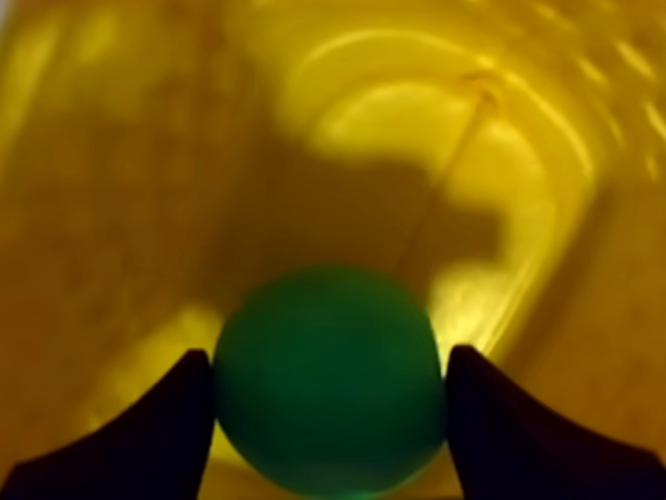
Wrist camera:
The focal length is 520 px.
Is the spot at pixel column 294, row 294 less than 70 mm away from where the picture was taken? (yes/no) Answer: No
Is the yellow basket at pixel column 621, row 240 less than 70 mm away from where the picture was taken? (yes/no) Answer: No
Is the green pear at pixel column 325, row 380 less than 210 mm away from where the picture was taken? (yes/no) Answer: Yes
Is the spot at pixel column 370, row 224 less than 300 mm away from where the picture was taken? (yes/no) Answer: Yes
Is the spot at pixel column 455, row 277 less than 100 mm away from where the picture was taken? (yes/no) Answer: No
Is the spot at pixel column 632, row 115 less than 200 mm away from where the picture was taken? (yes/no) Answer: Yes
